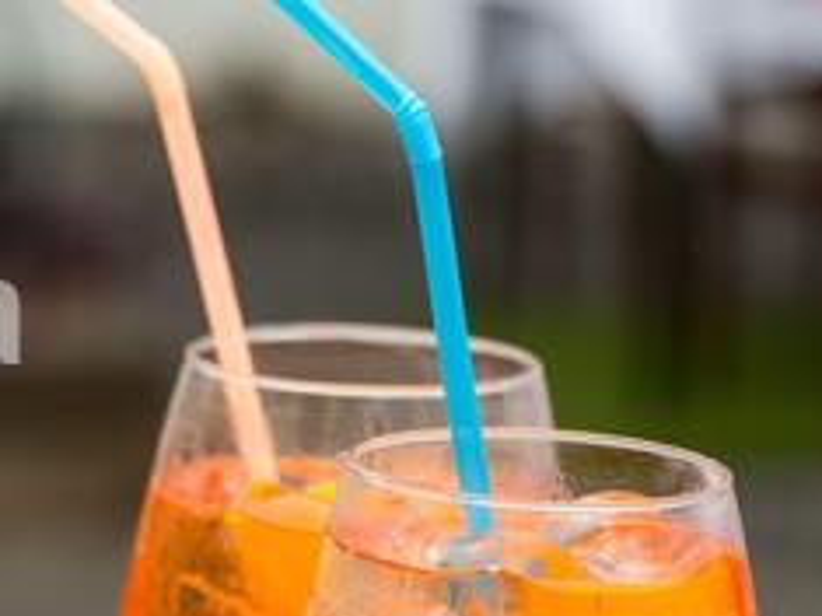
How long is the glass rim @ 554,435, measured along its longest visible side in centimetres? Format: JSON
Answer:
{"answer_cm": 6.3}
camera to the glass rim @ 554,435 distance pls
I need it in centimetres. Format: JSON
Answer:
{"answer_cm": 73.1}
